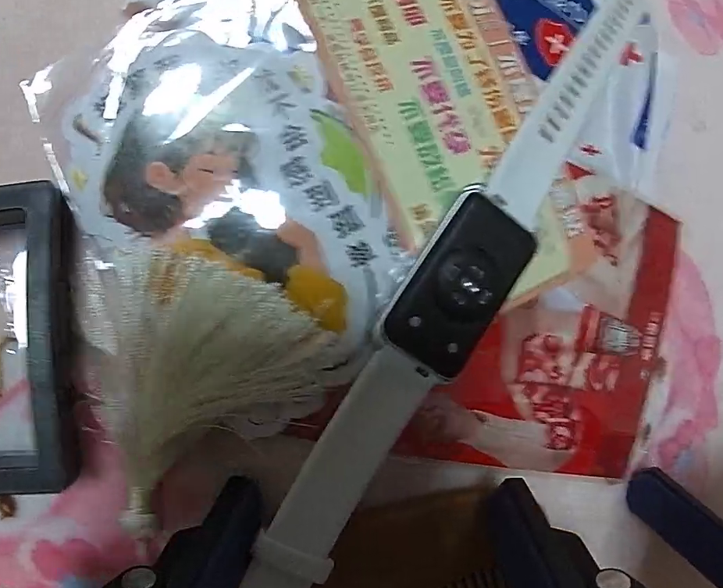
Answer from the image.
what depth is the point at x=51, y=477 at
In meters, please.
about 0.09 m
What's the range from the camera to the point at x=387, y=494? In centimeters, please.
about 12 cm
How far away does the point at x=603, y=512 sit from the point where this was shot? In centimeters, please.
about 13 cm
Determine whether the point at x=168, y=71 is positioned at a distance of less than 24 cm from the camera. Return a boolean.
true
